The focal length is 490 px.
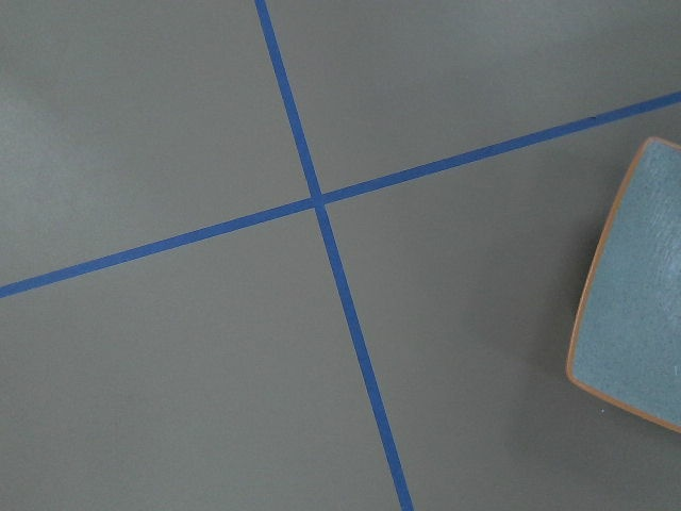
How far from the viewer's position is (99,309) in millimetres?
443

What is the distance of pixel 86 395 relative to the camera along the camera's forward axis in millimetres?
432

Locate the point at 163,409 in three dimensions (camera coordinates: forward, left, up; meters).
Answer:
(0.429, 0.154, -0.132)

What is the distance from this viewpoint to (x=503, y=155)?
1.490 ft

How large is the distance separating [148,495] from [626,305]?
0.419 m

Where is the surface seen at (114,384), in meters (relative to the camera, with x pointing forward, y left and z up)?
(0.433, 0.199, -0.112)

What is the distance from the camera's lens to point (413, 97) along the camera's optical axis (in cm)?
46.4

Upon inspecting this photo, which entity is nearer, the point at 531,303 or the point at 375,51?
the point at 531,303

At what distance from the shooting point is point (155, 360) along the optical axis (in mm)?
435

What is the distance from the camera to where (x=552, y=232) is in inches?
17.42

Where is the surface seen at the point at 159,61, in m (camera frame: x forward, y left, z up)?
(0.475, 0.175, 0.189)

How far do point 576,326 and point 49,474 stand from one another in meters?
0.453

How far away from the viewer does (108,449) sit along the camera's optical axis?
426 millimetres

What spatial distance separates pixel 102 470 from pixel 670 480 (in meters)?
0.481

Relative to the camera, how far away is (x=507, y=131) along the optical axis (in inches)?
18.00

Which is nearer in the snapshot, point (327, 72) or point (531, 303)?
point (531, 303)

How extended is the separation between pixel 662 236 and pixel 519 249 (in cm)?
10.8

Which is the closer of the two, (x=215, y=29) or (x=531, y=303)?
(x=531, y=303)

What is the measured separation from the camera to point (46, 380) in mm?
435

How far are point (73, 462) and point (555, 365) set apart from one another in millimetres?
424

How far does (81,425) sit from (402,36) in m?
0.459
